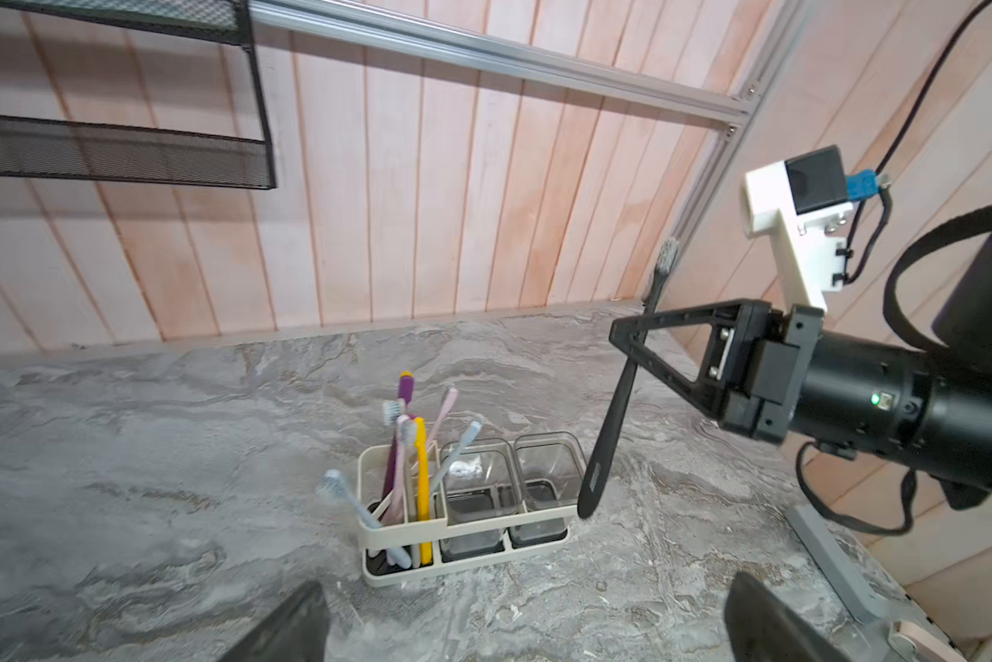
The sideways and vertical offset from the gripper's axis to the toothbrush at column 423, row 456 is 80 mm left and 114 mm down.
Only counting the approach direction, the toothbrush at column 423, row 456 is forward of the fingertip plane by 188 mm.
